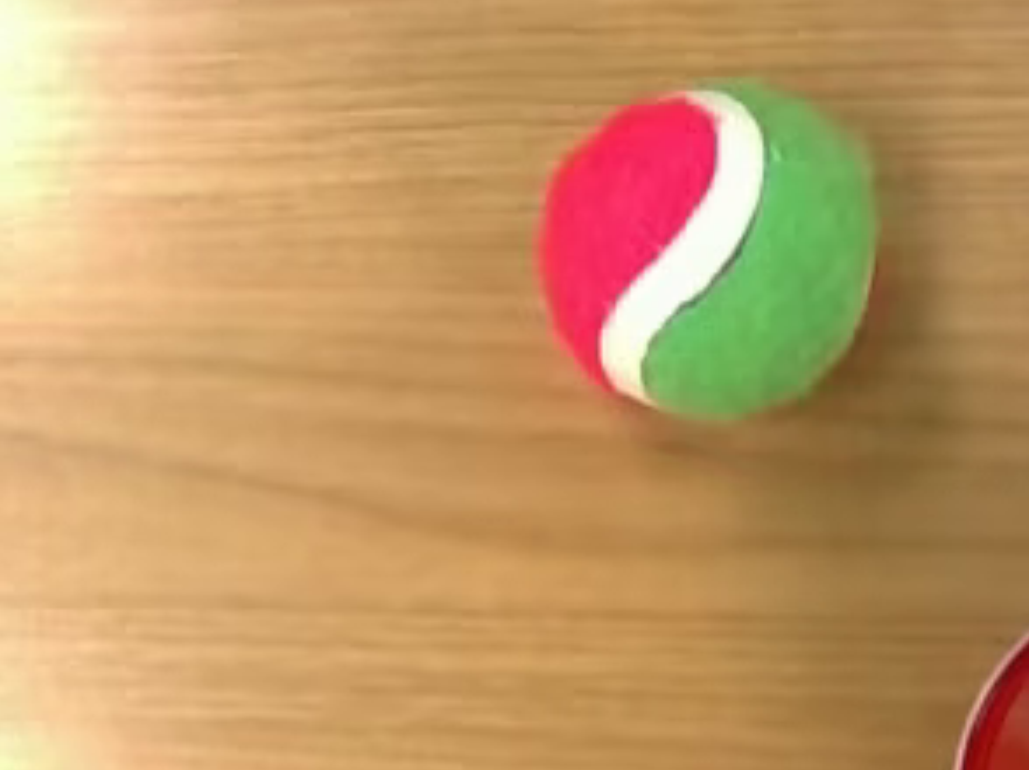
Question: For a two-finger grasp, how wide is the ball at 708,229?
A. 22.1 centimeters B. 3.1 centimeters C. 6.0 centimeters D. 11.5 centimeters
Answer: C

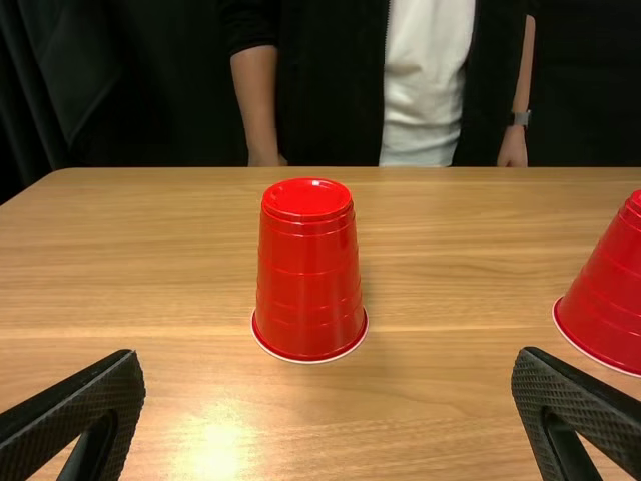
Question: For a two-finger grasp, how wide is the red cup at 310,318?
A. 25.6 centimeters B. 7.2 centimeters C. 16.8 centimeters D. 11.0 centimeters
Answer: B

